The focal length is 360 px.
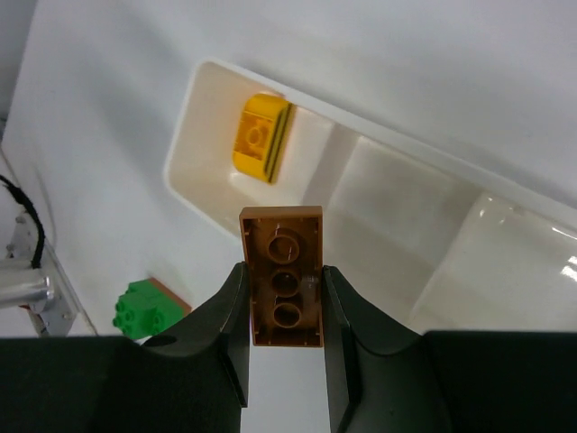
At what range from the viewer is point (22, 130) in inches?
20.81

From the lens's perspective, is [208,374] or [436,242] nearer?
[208,374]

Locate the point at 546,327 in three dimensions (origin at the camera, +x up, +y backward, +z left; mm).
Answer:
(-55, -181, -130)

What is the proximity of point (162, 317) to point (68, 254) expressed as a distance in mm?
242

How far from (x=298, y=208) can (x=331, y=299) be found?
0.044 m

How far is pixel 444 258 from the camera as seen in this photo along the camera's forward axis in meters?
0.206

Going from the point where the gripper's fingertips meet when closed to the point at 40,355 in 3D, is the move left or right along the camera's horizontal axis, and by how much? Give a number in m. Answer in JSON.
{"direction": "left", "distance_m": 0.021}

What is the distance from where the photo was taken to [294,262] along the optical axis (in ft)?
0.469

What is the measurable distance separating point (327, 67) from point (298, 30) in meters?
0.039

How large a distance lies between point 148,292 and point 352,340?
310mm

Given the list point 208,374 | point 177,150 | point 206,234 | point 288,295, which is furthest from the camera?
point 206,234

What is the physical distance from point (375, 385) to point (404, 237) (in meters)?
0.178

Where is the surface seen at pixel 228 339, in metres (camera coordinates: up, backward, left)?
(-0.025, -0.075, 0.014)

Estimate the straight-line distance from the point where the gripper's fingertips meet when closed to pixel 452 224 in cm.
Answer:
10.9

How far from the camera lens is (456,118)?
7.95 inches

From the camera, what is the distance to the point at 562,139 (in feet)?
0.578

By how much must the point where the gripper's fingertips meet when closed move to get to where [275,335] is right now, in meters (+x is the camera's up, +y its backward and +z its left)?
(-0.027, -0.001, 0.006)

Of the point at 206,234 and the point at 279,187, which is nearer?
the point at 279,187

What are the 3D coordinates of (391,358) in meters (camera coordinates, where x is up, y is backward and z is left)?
(-0.016, -0.042, -0.012)

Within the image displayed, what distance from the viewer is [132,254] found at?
38.4 cm

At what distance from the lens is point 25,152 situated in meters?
0.527

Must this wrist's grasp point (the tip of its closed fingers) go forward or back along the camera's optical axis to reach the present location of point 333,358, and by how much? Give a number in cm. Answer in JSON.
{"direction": "back", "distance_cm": 5.8}

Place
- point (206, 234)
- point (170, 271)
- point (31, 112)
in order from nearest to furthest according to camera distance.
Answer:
1. point (206, 234)
2. point (170, 271)
3. point (31, 112)

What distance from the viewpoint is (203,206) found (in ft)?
0.806

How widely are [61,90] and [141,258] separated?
0.859 feet

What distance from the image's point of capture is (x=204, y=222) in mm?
321
